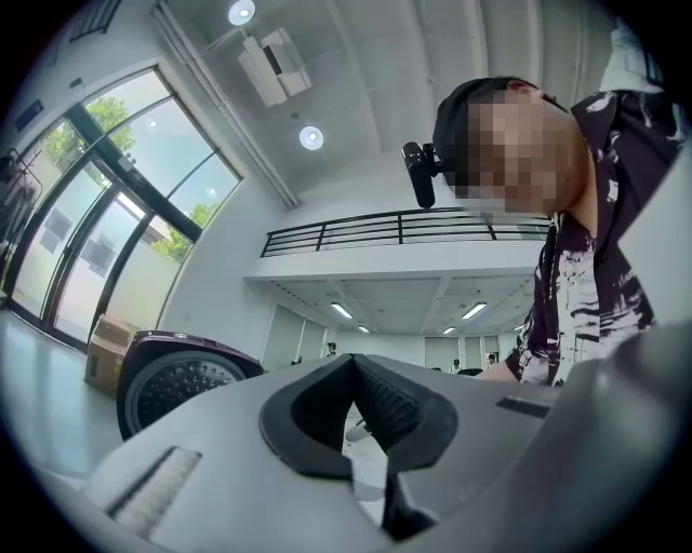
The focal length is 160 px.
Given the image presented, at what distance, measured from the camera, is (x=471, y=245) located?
82.08 inches

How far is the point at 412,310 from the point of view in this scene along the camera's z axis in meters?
4.15

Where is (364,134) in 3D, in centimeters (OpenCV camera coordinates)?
(43.5, -356.2, 338.4)

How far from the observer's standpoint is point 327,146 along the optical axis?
3.74 metres

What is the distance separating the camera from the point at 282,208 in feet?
14.31

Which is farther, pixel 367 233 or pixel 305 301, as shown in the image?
pixel 305 301

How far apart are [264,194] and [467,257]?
4.63m

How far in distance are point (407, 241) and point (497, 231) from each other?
159.9 centimetres

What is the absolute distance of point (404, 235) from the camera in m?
2.63

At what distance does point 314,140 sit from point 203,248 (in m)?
3.11

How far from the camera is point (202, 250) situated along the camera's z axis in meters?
2.41

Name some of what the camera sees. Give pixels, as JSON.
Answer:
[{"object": "lid", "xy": [178, 385]}]

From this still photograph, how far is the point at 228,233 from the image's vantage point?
289.5cm

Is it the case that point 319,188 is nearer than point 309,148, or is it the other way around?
point 309,148

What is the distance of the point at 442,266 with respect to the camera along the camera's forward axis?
2115mm

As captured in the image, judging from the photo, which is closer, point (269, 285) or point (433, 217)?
point (433, 217)

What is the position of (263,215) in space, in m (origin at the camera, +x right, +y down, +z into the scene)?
(-2.129, -1.502, 3.736)

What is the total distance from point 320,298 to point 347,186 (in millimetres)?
3067
